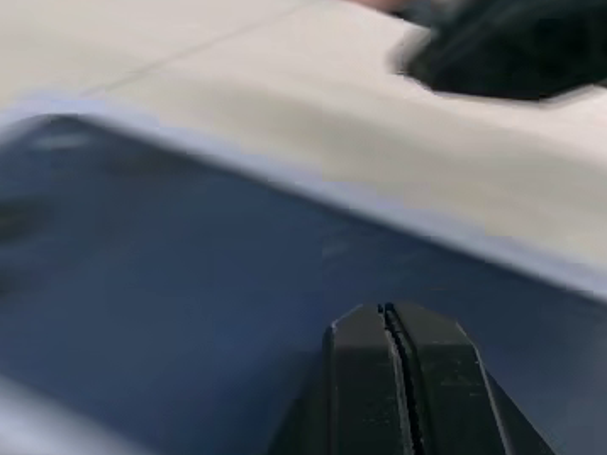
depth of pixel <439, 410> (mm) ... 65
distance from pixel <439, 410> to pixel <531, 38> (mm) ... 132
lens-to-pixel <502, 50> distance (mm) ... 171
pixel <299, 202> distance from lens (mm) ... 164
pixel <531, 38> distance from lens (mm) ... 170
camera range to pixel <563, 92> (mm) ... 180
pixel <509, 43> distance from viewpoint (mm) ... 171
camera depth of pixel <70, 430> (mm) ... 108
